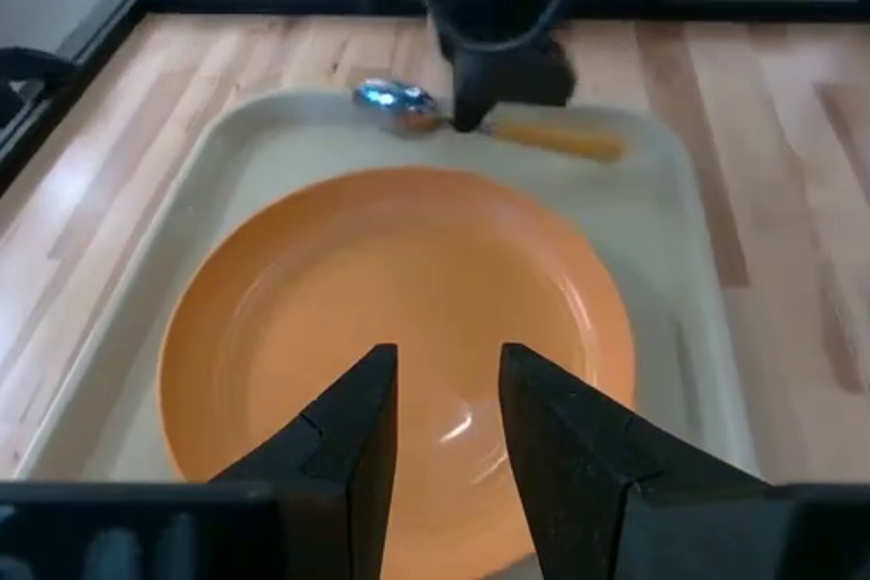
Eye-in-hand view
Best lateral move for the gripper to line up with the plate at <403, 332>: left.
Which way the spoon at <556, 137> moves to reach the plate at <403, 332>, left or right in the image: left.
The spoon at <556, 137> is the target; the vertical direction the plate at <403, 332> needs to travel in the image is up.
